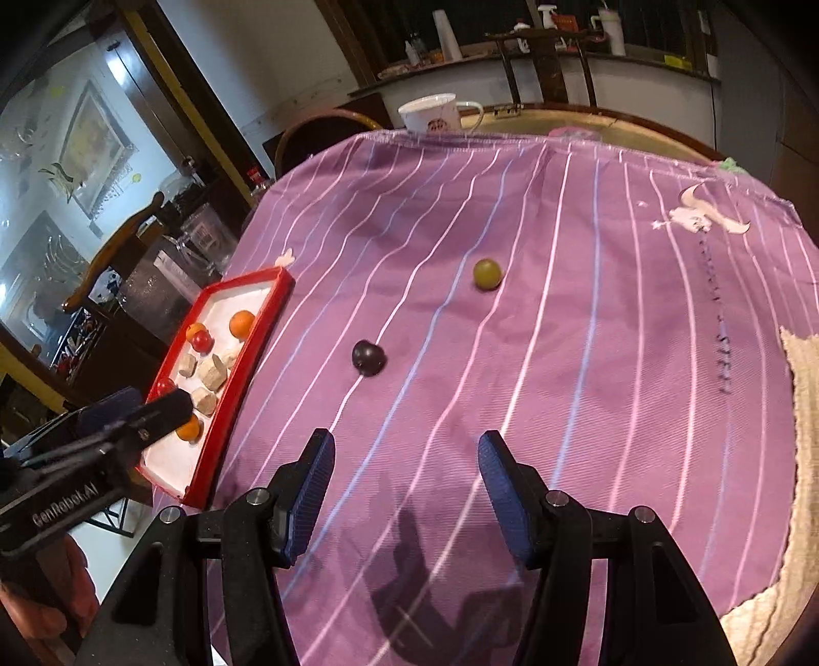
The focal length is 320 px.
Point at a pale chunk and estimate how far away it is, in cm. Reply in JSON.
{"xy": [211, 371], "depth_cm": 30.6}
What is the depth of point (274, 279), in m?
0.381
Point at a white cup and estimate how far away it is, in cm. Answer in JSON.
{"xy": [428, 114], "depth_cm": 39.3}
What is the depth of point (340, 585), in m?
0.170
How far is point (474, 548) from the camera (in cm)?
15.9
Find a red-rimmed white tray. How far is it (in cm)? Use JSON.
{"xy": [183, 468], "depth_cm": 27.7}
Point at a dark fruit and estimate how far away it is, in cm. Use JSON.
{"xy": [368, 357], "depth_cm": 25.0}
